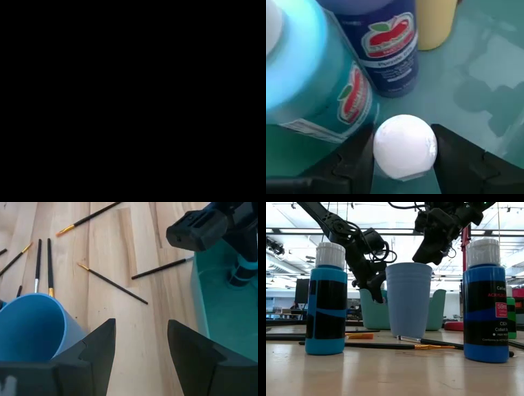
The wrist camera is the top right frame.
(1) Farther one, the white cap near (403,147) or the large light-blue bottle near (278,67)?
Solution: The white cap.
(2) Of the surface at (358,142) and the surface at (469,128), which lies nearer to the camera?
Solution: The surface at (358,142).
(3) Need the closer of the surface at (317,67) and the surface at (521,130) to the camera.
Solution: The surface at (317,67).
